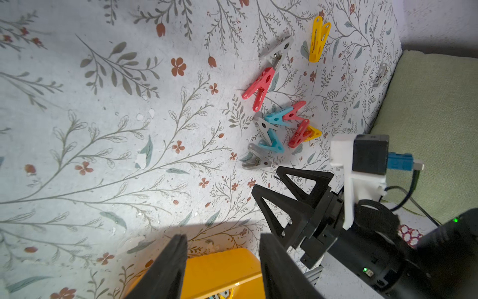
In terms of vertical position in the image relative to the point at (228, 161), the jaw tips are further down.
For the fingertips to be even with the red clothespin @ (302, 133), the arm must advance 21.8cm.
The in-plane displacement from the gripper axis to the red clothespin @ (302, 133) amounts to 13.7cm right and 2.5cm down.
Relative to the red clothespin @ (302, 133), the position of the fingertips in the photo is lower.
